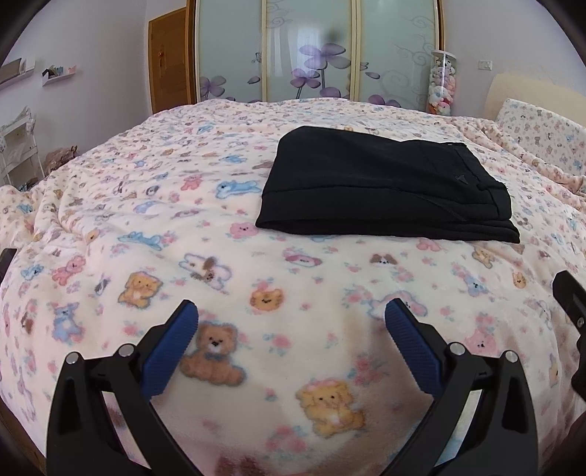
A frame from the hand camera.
(1) Compute the depth of the black pants at x=385, y=190 in camera coordinates.
Solution: about 195 millimetres
(2) I'm wondering how far the point at x=354, y=240 is from the black pants at x=385, y=190.
Solution: about 57 millimetres
(3) If you measured straight from the point at x=258, y=88 to the point at x=307, y=142 with a ruler, what would you get?
Solution: about 2097 millimetres
(4) Report the point-to-point distance between the point at x=356, y=357 and the point at x=368, y=131.
Solution: about 516 millimetres
(5) If I'm looking through this camera, how far away is the point at x=354, y=240?
Solution: about 192 millimetres
